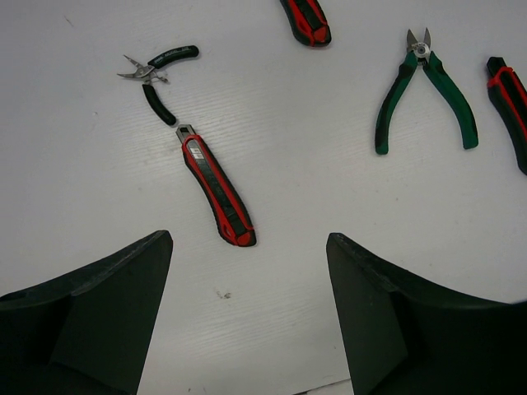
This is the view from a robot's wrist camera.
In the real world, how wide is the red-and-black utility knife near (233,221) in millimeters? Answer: For the red-and-black utility knife near (233,221), the width is 31 millimetres.
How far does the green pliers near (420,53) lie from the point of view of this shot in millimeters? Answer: Measured from the camera, the green pliers near (420,53) is 366 millimetres away.
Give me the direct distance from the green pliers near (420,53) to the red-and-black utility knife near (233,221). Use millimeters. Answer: The distance from the green pliers near (420,53) to the red-and-black utility knife near (233,221) is 288 millimetres.
